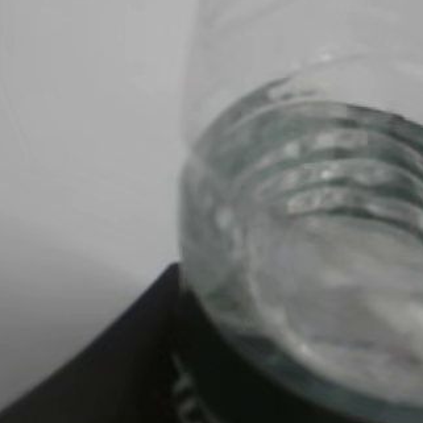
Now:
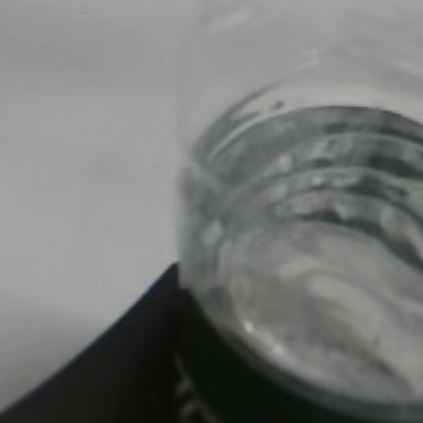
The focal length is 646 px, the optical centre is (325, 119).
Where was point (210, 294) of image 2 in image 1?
on the gripper
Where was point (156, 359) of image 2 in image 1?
on the gripper
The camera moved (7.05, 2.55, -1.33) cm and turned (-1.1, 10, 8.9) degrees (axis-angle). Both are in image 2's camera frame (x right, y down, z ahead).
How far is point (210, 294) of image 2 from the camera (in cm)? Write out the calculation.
Same point in image 1: it moves with the camera, so can't triangulate
Estimated depth ~ 10.2 cm
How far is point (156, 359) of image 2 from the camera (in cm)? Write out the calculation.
Same point in image 1: it moves with the camera, so can't triangulate
Estimated depth ~ 8.5 cm
